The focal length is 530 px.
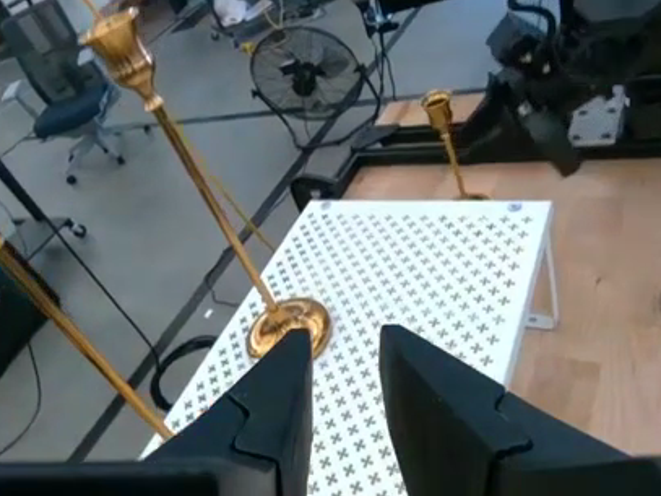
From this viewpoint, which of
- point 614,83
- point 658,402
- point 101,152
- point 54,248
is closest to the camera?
point 658,402

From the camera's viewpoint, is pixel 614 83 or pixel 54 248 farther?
pixel 54 248

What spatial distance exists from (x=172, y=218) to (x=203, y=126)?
1.002 metres

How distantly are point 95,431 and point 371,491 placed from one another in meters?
1.747

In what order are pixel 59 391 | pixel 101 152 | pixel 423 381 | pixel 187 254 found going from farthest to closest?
pixel 101 152 → pixel 187 254 → pixel 59 391 → pixel 423 381

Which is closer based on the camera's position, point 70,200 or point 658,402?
point 658,402

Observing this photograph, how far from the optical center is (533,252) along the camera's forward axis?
1.238 feet

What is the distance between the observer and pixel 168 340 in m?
1.970

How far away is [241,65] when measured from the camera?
3957 mm

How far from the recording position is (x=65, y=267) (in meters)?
2.668

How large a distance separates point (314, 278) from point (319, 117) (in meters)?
2.362

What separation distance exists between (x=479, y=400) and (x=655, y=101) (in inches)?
24.61

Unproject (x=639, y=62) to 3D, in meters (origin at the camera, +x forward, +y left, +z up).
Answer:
(0.455, -0.256, 0.154)

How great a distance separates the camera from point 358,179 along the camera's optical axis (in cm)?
77.1

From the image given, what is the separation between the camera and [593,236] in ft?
1.806

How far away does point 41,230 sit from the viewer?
2.786m

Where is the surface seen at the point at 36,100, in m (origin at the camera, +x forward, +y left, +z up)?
(3.844, 2.247, 1.128)

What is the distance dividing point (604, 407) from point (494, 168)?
347 millimetres

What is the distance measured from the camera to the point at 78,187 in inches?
132.84

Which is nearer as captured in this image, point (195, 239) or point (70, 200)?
point (195, 239)

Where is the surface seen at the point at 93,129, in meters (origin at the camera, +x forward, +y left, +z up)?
(3.350, 1.564, 0.780)

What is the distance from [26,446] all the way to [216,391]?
72.81 inches

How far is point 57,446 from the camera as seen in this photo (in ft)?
5.726
